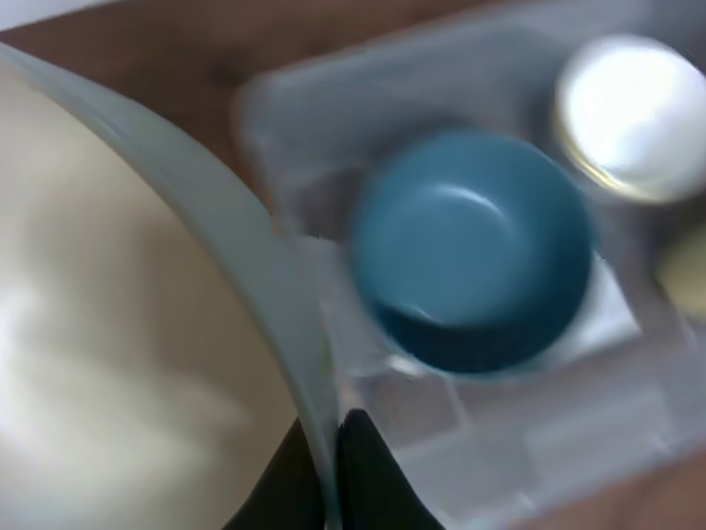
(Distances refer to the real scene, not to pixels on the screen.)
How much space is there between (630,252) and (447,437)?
0.734ft

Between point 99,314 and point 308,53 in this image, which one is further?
point 308,53

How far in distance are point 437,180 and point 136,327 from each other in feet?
0.928

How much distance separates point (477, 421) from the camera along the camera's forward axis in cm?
38.8

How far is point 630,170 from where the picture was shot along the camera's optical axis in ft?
1.275

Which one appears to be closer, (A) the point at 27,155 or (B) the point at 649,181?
(A) the point at 27,155

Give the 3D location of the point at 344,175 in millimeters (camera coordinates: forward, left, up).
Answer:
(417, 8, 77)

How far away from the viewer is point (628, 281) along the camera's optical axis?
1.375 feet

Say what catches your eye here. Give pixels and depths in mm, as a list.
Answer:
- cream bowl [27, 323]: 136 mm

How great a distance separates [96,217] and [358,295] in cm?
28.2

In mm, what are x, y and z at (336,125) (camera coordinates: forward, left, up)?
(424, 16, 123)

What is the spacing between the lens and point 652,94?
0.389 metres

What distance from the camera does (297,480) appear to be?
0.065 m

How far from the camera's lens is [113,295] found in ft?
0.444

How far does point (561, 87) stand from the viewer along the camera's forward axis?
379 mm

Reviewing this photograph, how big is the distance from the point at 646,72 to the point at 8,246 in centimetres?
44.1

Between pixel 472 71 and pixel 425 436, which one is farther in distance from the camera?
pixel 472 71

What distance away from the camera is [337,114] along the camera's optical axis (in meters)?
0.426
